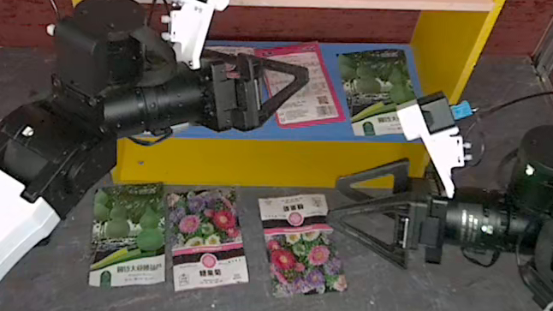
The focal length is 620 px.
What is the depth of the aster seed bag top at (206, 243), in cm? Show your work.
Real size ≈ 11.3 cm
Edges: (170, 249), (241, 237)
Size in pixels = √((241 - 170)² + (249 - 237)²) = 72 px
Distance from the camera = focal length · real size / size in pixels = 620 · 11.3 / 72 = 97.3 cm
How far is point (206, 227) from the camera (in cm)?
98.9
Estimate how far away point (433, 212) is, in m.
0.54
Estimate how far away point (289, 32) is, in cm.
124.0
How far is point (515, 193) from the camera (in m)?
0.54
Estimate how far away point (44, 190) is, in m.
0.45
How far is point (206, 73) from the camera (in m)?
0.54
